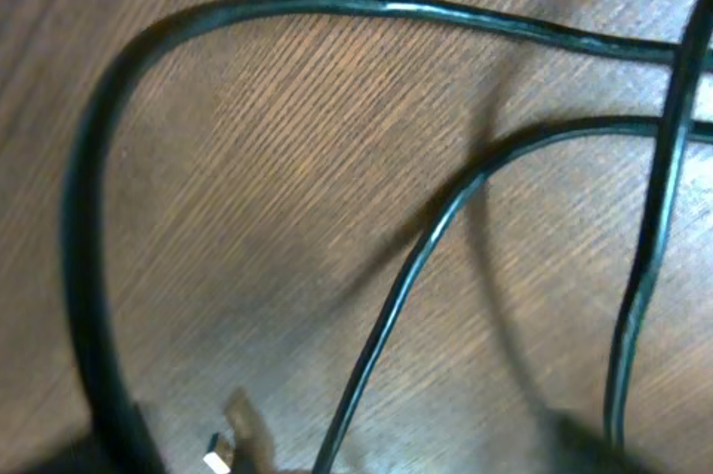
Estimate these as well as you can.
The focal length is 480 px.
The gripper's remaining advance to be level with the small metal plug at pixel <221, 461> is 75 mm.
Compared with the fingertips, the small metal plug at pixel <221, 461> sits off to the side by 55 mm to the left.
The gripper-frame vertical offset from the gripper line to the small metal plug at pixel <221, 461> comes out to 93 mm down.
